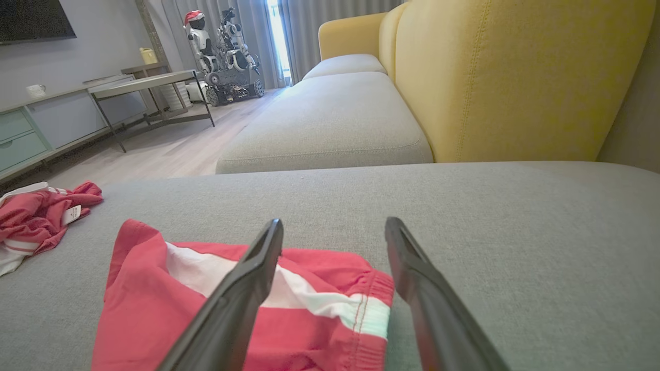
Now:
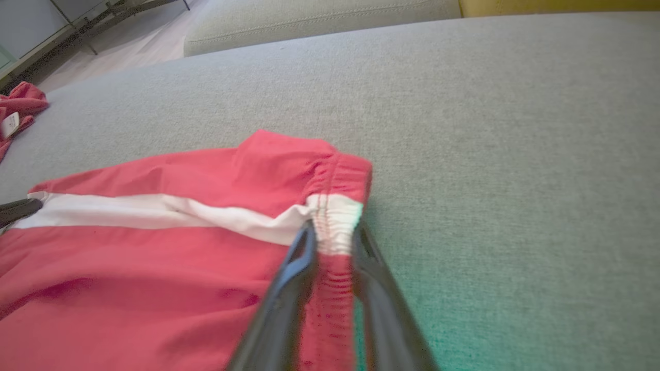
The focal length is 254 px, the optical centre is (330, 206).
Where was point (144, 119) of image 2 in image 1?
[197, 223]
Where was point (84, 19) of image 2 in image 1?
[121, 124]
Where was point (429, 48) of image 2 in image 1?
[408, 188]
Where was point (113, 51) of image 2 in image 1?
[141, 152]
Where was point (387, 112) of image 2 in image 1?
[381, 232]
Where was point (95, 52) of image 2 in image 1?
[124, 150]
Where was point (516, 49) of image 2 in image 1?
[466, 191]
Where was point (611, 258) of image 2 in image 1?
[535, 338]
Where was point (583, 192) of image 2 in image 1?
[513, 293]
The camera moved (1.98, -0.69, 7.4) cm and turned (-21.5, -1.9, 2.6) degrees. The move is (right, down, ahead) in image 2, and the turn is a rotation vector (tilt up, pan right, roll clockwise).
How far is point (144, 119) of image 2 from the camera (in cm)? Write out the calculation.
Match in image 1: (197, 223)
Lens distortion: small
Corrected for the turn = (197, 223) rotated by (21.5, 1.9, -2.6) degrees = (201, 132)
Shift in x = 201 - 144 = 57 px
Pixels from centre = 201 - 330 = -129 px
Depth = (focal length * move right - pixels from centre * move ahead) / shift = (254 * 1.98 - (-129) * 7.4) / 57 = (502.92 - (-954.6)) / 57 = 1457.52 / 57 = 25.6 cm
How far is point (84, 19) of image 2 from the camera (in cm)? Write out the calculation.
Match in image 1: (121, 124)
Lens distortion: too large to triangulate
Depth by eye ≈ 189.5 cm
